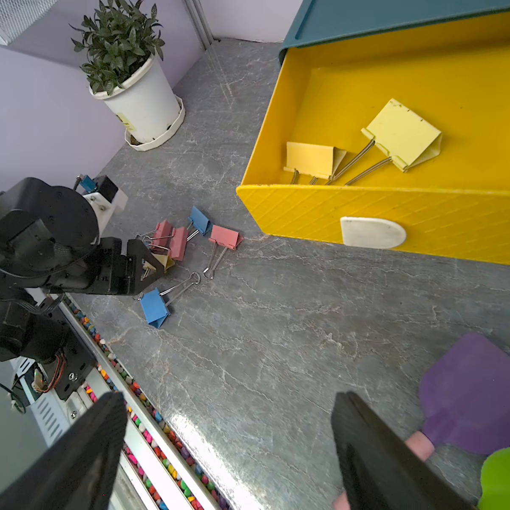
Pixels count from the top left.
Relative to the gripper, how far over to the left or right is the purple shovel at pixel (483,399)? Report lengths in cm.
Roughly 22.6 centimetres right.
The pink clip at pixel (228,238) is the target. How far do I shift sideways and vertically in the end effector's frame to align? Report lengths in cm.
You'd move 0.1 centimetres right and 9.5 centimetres down.
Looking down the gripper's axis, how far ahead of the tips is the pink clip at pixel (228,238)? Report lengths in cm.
Estimated 33.7 centimetres.
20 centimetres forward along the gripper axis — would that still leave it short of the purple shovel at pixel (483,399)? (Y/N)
N.
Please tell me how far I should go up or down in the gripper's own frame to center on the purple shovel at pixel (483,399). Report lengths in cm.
You'd move 13.6 centimetres down.
